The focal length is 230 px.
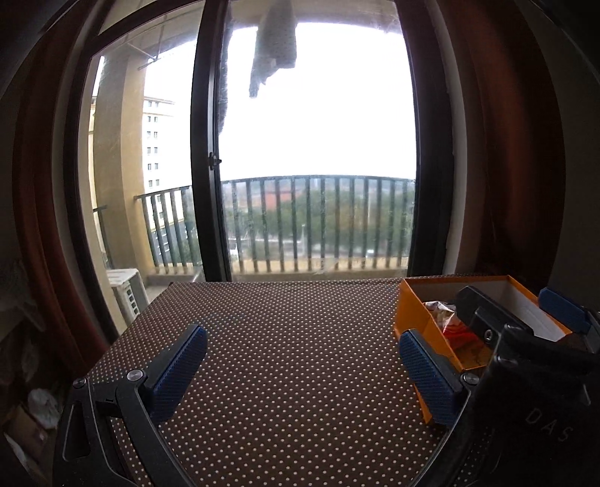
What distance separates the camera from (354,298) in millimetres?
549

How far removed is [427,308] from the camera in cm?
30.1

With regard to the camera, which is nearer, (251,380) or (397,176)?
(251,380)

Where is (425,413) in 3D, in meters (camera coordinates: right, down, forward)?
(0.164, 0.206, 0.229)

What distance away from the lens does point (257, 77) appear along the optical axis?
55.1 centimetres

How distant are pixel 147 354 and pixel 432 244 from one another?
2.804 feet

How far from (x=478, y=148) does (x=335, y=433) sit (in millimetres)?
784

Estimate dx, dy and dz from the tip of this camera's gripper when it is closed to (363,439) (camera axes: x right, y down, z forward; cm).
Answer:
(7.4, 18.5, 8.3)

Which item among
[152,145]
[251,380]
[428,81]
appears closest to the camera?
[251,380]

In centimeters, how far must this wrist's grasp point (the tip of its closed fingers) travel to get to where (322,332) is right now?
31.8

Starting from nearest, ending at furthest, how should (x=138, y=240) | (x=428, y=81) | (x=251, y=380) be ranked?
(x=251, y=380)
(x=428, y=81)
(x=138, y=240)

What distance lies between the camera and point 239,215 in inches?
28.79

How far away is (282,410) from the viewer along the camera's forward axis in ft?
0.867

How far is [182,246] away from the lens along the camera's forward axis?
195.2 centimetres

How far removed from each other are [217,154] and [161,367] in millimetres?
711

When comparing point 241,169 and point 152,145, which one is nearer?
point 241,169

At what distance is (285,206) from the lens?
2.381 ft

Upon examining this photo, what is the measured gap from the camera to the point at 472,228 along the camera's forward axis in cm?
58.5

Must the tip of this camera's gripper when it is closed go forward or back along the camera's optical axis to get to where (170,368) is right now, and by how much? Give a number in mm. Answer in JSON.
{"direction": "back", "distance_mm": 61}

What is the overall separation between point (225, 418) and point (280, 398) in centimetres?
8.6

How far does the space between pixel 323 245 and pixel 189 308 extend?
0.472 meters

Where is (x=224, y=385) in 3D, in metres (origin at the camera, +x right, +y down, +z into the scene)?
(-0.121, 0.191, 0.302)

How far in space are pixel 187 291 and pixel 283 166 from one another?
0.469 m

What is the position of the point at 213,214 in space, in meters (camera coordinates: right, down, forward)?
(-0.275, -0.139, 0.658)

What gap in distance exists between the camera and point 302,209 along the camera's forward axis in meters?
0.733

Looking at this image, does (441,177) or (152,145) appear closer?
(441,177)

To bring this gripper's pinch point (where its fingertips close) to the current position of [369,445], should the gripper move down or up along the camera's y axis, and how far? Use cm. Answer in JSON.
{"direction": "down", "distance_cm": 18.8}
